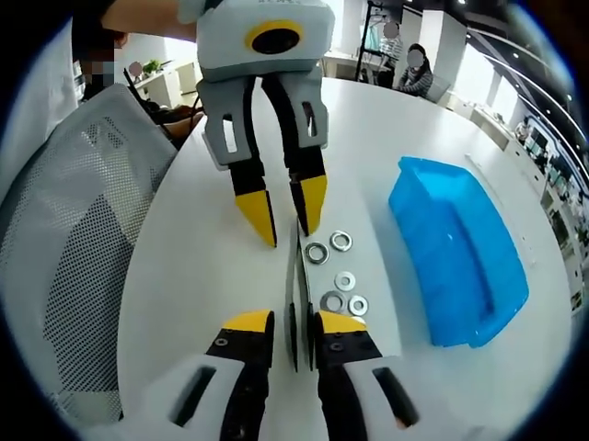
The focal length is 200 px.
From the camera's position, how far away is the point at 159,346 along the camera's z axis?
0.096 m

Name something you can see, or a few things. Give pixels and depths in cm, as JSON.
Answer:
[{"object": "tweezers", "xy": [306, 281], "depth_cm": 13.7}]

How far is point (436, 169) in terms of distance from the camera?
0.516ft

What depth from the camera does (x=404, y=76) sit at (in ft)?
4.757

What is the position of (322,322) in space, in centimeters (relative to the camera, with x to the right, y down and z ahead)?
(1.4, 5.1, 9.3)

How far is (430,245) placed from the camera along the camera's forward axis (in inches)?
4.80

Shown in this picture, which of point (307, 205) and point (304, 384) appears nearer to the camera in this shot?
point (304, 384)

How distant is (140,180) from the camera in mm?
182

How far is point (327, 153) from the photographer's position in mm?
231

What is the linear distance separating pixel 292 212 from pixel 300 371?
129mm

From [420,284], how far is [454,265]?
0.044 metres

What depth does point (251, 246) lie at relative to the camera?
0.497 feet

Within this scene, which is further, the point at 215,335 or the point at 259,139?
the point at 259,139

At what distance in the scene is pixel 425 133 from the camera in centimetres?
31.7

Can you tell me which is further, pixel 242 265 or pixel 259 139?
pixel 259 139

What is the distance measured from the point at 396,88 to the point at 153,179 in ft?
7.677

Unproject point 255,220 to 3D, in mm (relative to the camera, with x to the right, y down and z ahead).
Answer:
(-28, -3, 133)

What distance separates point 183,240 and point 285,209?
9.7cm
